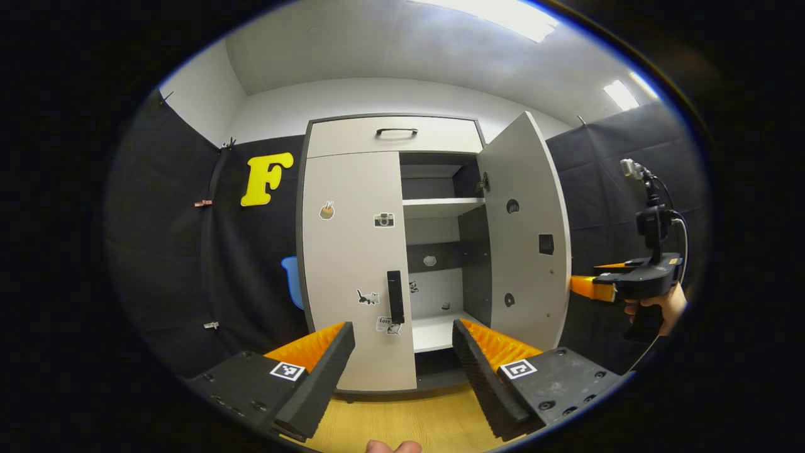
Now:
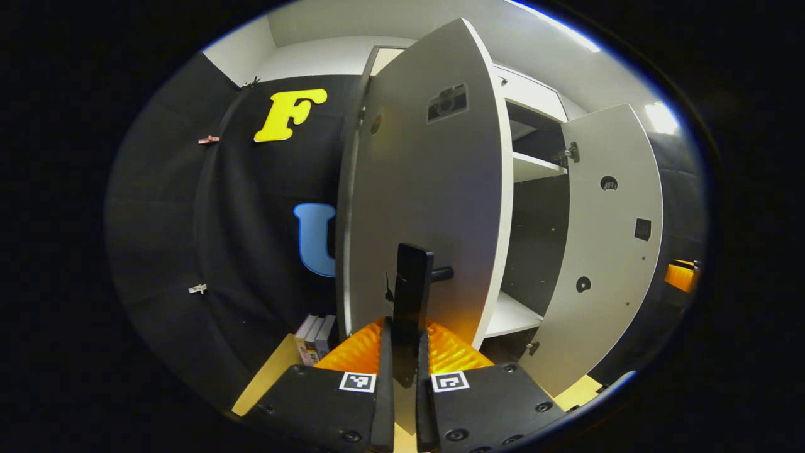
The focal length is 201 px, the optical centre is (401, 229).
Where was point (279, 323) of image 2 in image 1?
hidden
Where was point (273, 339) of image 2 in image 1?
hidden
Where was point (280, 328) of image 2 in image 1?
hidden
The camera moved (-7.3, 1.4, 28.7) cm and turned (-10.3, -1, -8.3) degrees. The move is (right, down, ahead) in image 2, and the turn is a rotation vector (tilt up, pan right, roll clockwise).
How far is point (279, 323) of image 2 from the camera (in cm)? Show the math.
Match in image 1: hidden, so can't triangulate
Depth by eye: about 63.3 cm
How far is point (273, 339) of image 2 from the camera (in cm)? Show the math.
Match in image 1: hidden, so can't triangulate
Depth by eye: about 63.2 cm
